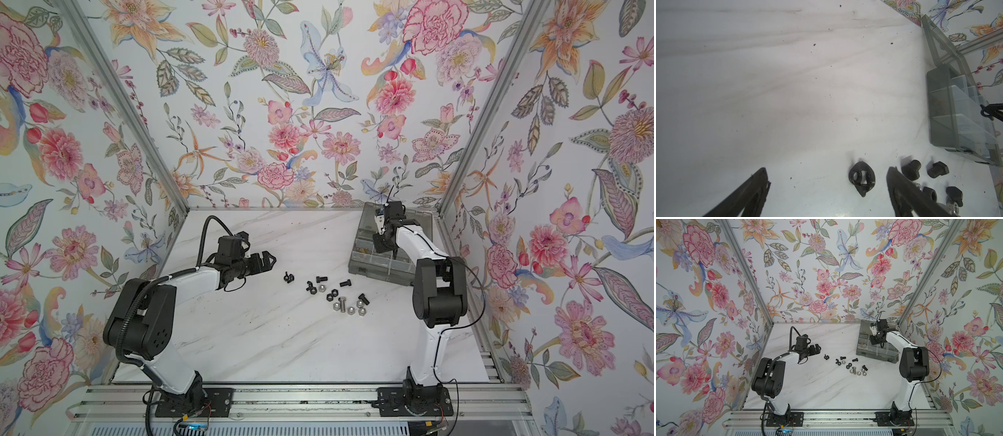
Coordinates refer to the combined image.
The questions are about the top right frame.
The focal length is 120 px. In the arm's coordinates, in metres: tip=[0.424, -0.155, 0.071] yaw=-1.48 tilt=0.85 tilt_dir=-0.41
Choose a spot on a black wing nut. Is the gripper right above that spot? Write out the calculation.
Black wing nut: at (861, 178)
Where the gripper would land: (804, 162)
Gap right in the picture ≈ 0.082 m
Gap up in the picture ≈ -0.026 m
Picture right, in the arm's axes = (cos(yaw), sin(yaw)) = (cos(-1.48), sin(-1.48)) = (0.091, -0.996)
Picture up, in the arm's axes = (-sin(yaw), cos(yaw)) = (0.996, 0.091)
Move = gap right × picture right + gap up × picture up = 0.082 × (0.091, -0.996) + (-0.026) × (0.996, 0.091) = (-0.018, -0.084) m
Goal = tip + move = (0.424, -0.155) + (-0.018, -0.084) = (0.406, -0.239) m
Distance to move = √((-0.018)² + (-0.084)²) = 0.086 m
Lined up (within 0.02 m)? 0.086 ≥ 0.02, so no
